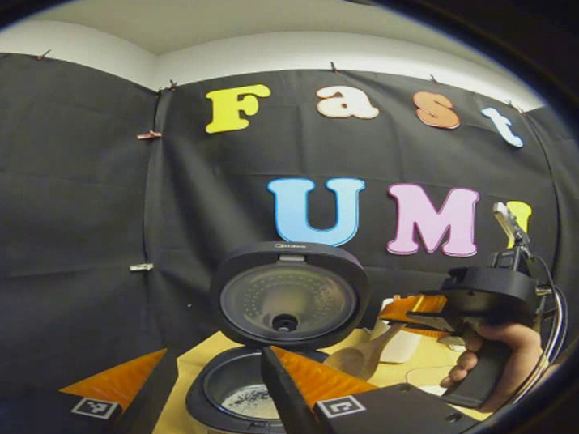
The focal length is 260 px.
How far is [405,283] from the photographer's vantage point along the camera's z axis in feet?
2.862

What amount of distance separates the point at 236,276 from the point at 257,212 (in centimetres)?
62.3

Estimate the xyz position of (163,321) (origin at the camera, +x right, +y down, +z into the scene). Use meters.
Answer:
(-0.566, 0.552, 0.995)

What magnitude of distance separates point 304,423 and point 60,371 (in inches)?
40.65

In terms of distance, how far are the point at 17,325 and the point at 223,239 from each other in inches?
33.38

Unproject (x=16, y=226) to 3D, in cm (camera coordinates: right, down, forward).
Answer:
(-79.9, -0.5, 44.8)

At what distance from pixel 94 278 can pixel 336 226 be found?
91.4 cm

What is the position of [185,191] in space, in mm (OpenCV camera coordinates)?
(-414, -126, 985)

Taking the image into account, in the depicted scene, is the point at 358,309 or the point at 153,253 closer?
the point at 358,309

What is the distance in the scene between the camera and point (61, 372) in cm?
47.5

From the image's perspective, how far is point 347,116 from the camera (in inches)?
35.22

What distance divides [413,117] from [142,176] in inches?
45.14

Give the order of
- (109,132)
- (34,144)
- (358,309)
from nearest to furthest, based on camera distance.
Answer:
(358,309) < (34,144) < (109,132)

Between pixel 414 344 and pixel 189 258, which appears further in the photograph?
pixel 189 258

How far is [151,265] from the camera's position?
99.8 centimetres

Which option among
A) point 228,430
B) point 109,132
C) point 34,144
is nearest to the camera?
point 228,430

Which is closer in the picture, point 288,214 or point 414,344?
point 414,344

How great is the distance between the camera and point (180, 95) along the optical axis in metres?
1.019

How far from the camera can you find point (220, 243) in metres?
0.972

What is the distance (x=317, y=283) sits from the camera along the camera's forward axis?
0.363m

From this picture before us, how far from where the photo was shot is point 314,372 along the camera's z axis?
0.342ft

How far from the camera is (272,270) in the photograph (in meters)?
0.346

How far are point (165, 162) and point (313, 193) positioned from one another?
25.30 inches
